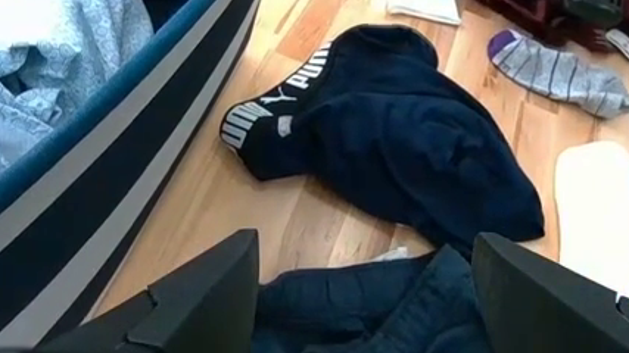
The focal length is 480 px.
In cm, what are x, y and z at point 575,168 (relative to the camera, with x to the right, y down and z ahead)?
(27.4, -0.9, 49.2)

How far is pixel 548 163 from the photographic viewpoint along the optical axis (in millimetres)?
491

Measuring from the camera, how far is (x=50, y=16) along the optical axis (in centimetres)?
25.2

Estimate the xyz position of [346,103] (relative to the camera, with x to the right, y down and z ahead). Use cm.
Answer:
(2.9, -6.4, 41.9)

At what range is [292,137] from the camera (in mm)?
398

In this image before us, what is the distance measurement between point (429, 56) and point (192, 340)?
45.4 centimetres

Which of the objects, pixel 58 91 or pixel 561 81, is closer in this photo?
pixel 58 91

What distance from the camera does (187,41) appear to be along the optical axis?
17.3 centimetres

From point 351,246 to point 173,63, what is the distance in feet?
0.879

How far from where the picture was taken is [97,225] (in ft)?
0.702

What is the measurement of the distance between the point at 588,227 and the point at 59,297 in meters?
0.453

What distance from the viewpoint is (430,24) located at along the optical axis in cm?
55.8

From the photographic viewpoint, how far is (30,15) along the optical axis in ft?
0.804

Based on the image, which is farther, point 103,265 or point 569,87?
point 569,87

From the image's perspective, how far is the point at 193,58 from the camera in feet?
0.657

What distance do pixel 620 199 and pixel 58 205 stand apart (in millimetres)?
514

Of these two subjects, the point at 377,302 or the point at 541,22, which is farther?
the point at 541,22

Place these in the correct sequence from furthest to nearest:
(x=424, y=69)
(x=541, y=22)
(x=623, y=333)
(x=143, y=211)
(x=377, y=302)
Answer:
(x=541, y=22) → (x=424, y=69) → (x=377, y=302) → (x=143, y=211) → (x=623, y=333)

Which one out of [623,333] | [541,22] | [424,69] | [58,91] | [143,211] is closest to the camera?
[623,333]

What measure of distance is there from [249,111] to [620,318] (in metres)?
0.373

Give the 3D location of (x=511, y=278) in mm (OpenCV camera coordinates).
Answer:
(37, 19, 87)

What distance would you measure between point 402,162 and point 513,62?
0.229m

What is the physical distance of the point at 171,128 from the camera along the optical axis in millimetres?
238
